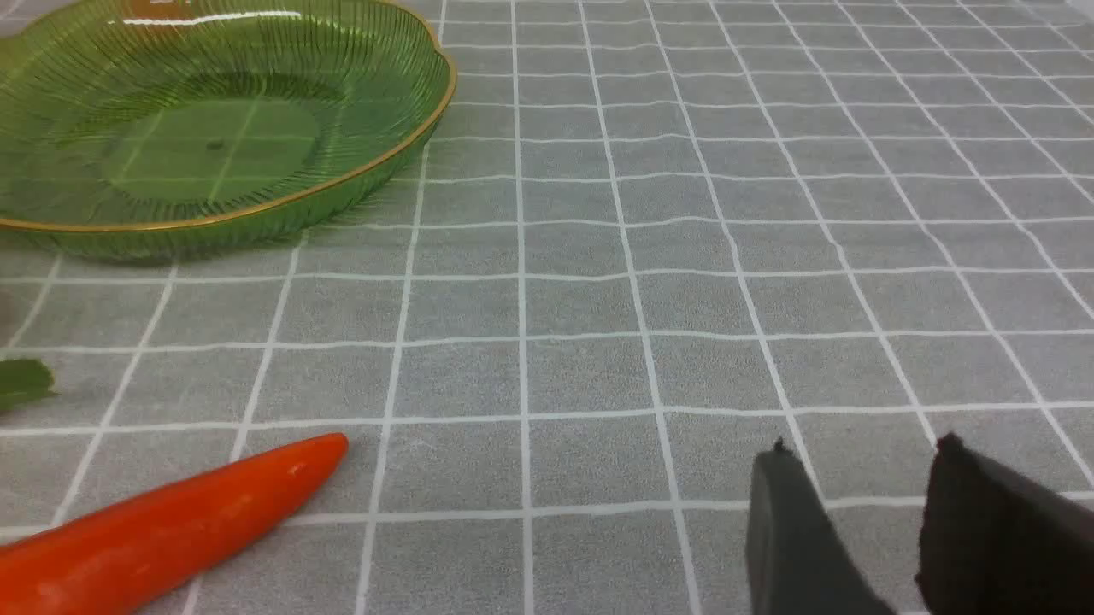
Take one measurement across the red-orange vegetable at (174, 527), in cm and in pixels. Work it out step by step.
Actual size ≈ 2.6 cm
Opposite edges: (159, 488), (192, 574)
Size in the image = sqrt((192 - 159)^2 + (574 - 488)^2) = 92 px
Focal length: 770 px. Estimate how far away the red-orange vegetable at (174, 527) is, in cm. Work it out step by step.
Distance = focal length * actual size / size in the image = 770 * 2.6 / 92 = 21.8 cm
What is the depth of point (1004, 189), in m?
0.387
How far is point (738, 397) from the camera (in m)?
0.284
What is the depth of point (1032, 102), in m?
0.454
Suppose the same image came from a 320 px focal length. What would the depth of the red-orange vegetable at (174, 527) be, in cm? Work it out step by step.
Distance = focal length * actual size / size in the image = 320 * 2.6 / 92 = 9.0 cm
